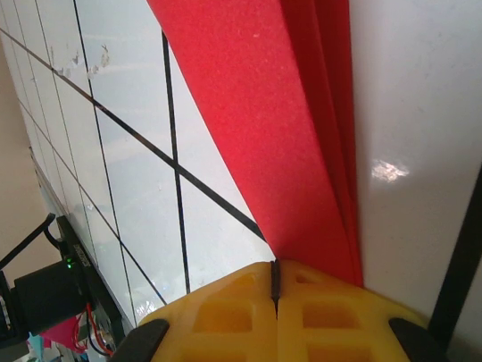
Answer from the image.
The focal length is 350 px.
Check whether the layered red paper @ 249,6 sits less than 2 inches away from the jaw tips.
No.
